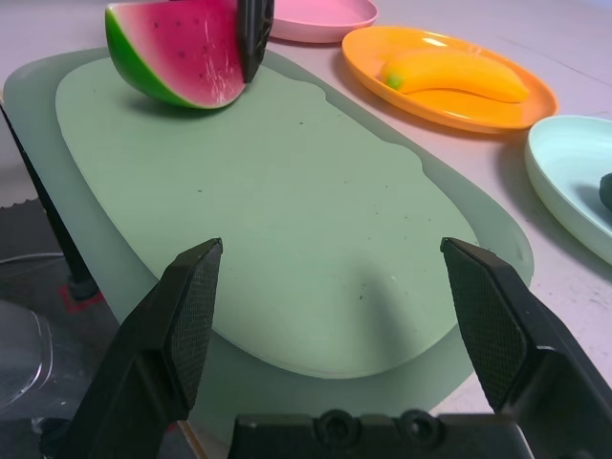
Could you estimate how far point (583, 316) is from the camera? 17.7 cm
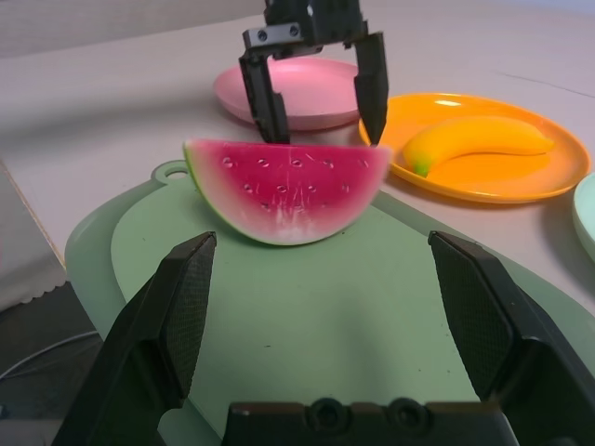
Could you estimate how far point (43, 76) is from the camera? 48.3 cm
